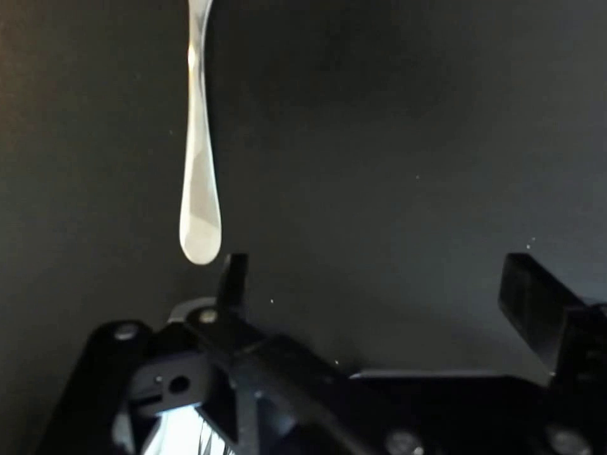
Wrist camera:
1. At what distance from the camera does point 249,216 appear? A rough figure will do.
The camera is 21 cm from point 249,216.
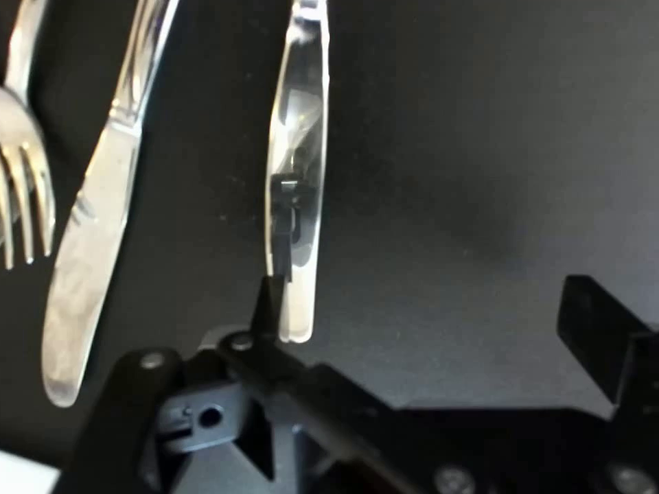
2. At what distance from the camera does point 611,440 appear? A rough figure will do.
The camera is 8 cm from point 611,440.
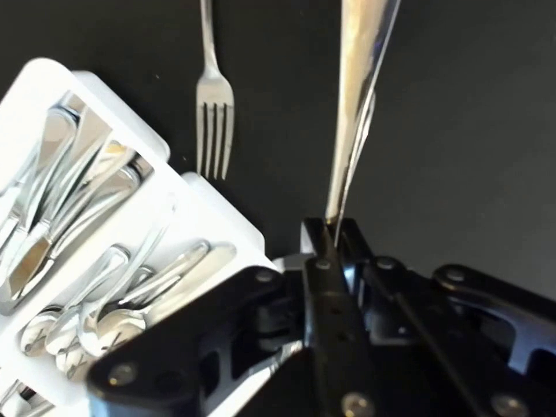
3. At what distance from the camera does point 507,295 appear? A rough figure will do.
The camera is 11 cm from point 507,295.
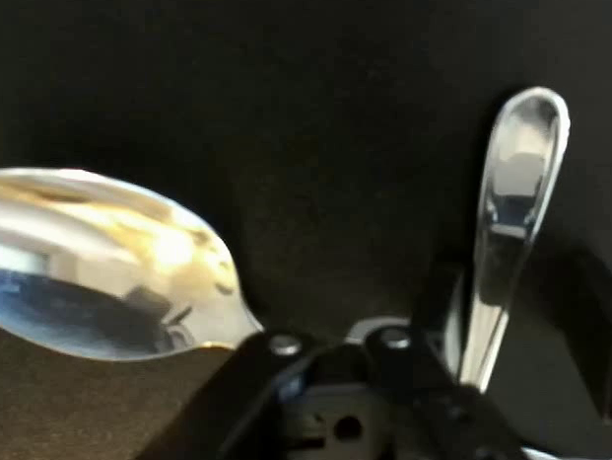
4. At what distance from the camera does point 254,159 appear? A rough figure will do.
The camera is 15 cm from point 254,159.
